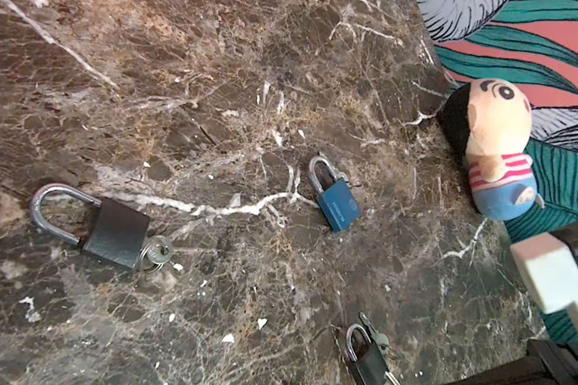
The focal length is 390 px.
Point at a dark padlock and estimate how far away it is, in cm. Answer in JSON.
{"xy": [117, 242], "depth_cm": 21.7}
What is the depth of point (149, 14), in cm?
28.9
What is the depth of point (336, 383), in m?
0.300
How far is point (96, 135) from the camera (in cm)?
24.0
